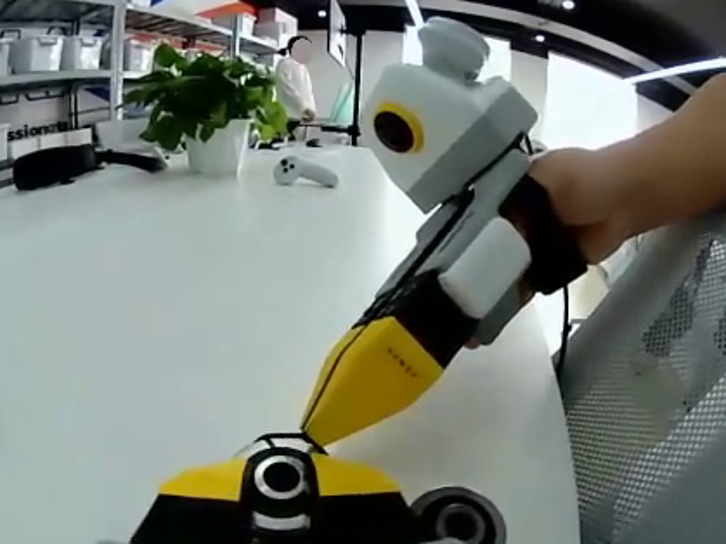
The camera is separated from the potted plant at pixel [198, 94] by 62.6 cm.
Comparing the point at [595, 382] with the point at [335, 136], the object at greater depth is the point at [335, 136].
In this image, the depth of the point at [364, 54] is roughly 506.8 cm.
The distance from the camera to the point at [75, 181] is 64.7 cm.
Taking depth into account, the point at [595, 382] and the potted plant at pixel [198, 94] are 77.5 cm apart.
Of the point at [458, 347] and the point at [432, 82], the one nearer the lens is the point at [458, 347].
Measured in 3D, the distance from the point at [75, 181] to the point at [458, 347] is 91.0 cm.
